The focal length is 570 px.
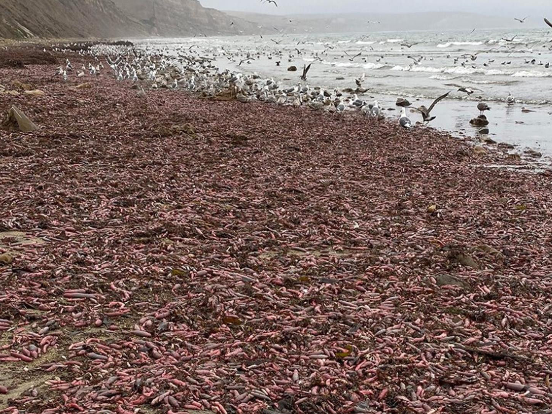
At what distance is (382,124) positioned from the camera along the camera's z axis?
18.6m

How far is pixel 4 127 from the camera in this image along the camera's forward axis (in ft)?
43.2

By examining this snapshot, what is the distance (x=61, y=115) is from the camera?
15657mm

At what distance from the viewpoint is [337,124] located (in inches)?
714

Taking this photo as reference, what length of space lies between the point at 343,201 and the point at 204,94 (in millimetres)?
16000

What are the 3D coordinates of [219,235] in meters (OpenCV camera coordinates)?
(-0.74, 0.37, 7.43)

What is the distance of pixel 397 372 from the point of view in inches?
180

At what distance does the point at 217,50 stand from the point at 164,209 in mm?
72932

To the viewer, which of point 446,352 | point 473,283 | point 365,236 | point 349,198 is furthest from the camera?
point 349,198

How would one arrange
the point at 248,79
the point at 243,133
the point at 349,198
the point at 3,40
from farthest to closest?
the point at 3,40 → the point at 248,79 → the point at 243,133 → the point at 349,198

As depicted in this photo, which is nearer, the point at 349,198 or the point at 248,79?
the point at 349,198

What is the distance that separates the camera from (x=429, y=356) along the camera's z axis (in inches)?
192

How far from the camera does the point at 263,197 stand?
9271 mm

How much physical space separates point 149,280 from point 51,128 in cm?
912

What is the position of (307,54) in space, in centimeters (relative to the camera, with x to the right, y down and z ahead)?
(373, -1802, 6767)

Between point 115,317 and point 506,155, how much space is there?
469 inches

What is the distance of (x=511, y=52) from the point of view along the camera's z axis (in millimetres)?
60239

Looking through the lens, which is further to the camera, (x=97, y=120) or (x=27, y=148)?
(x=97, y=120)

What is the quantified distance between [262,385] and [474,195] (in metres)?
7.20

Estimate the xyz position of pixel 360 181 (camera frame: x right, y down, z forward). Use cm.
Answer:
(161, -49, 1093)

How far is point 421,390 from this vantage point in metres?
4.36

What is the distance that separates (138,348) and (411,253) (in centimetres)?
382

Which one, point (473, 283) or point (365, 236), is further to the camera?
point (365, 236)
